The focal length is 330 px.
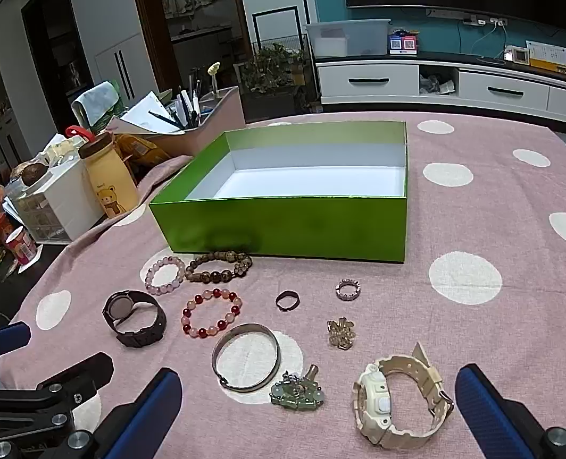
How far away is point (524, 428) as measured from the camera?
0.185 ft

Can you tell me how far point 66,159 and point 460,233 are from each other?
0.745 meters

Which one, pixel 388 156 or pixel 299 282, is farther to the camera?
pixel 388 156

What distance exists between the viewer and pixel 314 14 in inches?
73.66

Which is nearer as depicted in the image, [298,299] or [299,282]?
[298,299]

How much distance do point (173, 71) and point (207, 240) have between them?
285.2 cm

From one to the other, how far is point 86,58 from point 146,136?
2.981 metres

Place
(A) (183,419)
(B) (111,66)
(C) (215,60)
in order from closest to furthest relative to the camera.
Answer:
(A) (183,419) → (B) (111,66) → (C) (215,60)

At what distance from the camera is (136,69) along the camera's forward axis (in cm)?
247.3

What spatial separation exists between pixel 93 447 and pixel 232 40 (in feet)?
14.327

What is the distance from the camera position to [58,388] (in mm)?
110

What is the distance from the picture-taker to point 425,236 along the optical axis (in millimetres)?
326

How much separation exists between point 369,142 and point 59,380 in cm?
44.1

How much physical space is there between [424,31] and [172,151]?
1.946 metres

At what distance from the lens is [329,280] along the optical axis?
304 millimetres

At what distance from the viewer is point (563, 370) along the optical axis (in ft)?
0.549

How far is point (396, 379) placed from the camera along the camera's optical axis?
210 millimetres

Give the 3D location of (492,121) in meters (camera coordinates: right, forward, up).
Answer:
(0.430, 0.566, 0.247)

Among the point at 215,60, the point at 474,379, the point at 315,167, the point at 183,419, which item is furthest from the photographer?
the point at 215,60

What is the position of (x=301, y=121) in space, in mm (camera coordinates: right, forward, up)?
(35, 683, 235)

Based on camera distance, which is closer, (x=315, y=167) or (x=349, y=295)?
(x=349, y=295)

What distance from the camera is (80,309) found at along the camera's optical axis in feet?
1.147

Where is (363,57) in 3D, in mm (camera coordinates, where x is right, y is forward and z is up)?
(437, 1713, 1036)
